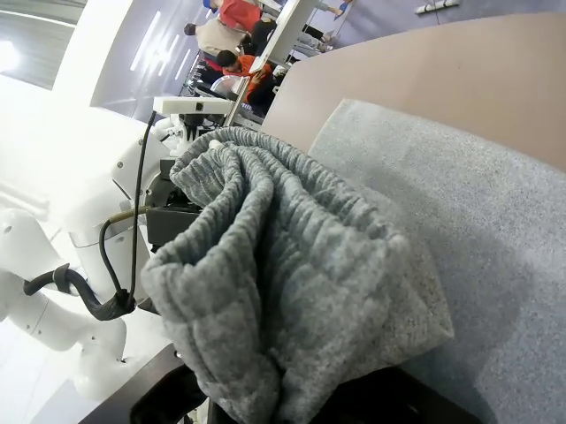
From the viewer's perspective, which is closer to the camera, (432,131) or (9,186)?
(432,131)

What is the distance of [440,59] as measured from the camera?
18.1cm

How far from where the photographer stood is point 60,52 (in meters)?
2.956

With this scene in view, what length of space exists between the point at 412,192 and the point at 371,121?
9.4 cm

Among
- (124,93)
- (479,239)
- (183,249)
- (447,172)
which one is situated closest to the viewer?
(183,249)

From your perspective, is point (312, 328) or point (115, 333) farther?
point (115, 333)

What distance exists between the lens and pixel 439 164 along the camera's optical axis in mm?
158

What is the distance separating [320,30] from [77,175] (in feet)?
12.731

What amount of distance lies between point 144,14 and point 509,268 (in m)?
4.904

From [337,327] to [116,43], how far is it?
14.388 ft

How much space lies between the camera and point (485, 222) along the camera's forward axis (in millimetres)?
120

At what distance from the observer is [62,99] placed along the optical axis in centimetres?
316.4

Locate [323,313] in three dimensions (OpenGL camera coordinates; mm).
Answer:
(11, -24, -82)

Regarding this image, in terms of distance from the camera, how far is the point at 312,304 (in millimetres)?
84

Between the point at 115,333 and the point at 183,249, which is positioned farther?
the point at 115,333

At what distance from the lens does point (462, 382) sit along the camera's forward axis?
102mm

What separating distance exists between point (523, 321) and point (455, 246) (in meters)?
0.052

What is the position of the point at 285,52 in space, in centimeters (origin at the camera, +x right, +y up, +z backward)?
(1.4, 89.4, -154.0)

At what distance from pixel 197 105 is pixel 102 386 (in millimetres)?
671

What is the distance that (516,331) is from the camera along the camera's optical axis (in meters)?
0.089

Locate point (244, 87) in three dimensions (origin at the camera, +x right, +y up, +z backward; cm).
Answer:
(-24.3, 85.0, -191.7)

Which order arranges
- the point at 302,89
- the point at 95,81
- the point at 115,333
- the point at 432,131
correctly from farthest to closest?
the point at 95,81 > the point at 115,333 > the point at 302,89 > the point at 432,131

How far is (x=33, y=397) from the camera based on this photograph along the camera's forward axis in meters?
1.695
